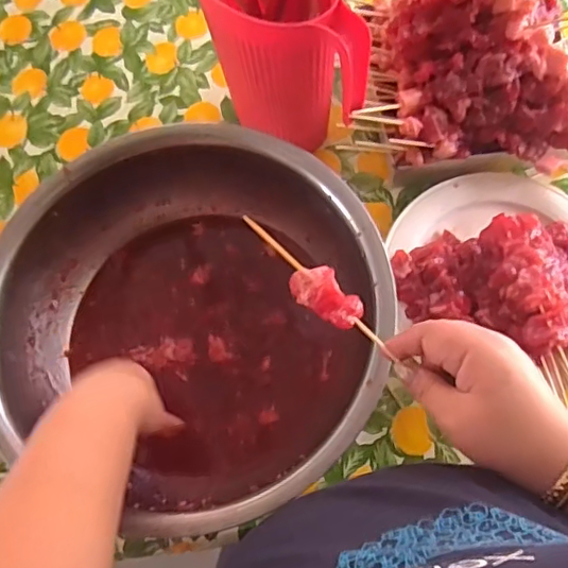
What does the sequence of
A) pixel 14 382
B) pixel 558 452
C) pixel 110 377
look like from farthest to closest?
pixel 14 382 > pixel 110 377 > pixel 558 452

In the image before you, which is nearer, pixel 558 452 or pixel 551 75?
pixel 558 452

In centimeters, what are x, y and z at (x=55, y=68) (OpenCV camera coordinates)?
(-29.1, -27.5, 80.0)

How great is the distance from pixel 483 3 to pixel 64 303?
52.4 centimetres

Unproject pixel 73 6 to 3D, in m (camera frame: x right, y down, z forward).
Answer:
(-0.279, -0.368, 0.832)

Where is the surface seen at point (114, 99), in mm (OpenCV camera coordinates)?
(-212, -231, 780)

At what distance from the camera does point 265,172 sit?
0.618m

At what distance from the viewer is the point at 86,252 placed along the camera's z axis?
26.52 inches

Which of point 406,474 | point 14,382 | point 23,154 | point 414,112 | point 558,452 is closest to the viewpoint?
point 558,452

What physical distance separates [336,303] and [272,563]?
0.582 ft

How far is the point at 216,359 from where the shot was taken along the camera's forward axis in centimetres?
63.1

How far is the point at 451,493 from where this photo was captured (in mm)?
364

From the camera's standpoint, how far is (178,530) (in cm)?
48.5

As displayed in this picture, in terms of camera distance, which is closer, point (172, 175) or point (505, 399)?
point (505, 399)

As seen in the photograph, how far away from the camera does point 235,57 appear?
0.622 meters

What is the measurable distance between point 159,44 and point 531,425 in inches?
26.41

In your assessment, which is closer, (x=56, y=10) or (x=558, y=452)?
(x=558, y=452)

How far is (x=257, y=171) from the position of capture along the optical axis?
62.5 cm

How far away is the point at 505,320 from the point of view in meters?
0.578

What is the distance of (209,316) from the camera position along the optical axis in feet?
2.116

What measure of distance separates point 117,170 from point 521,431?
498 mm

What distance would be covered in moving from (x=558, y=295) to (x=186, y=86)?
0.507 meters

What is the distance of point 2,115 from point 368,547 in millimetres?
705
